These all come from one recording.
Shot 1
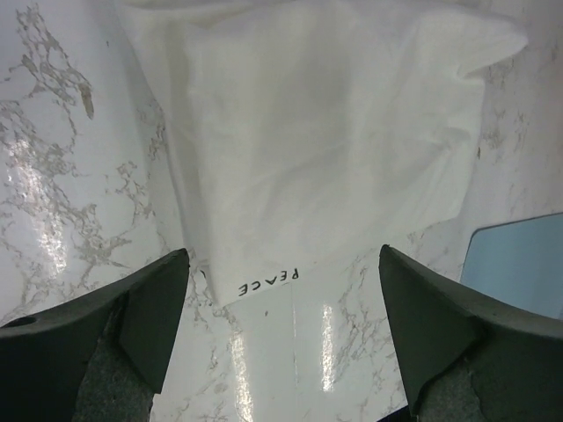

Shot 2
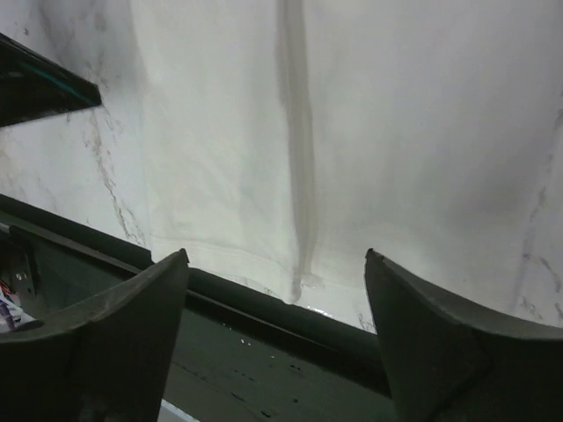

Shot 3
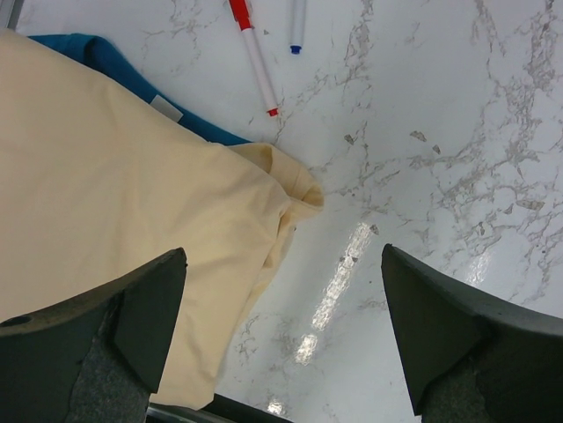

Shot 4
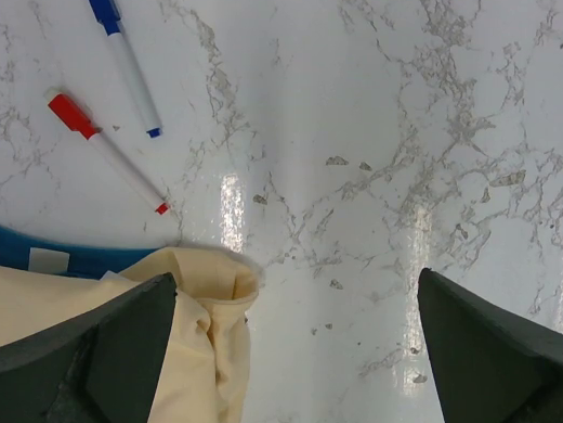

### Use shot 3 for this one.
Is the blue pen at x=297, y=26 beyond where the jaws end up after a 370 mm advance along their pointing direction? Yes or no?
no

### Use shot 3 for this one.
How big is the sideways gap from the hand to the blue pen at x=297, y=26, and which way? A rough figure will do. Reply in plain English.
The sideways correction needed to align the end effector with the blue pen at x=297, y=26 is 11 mm right.

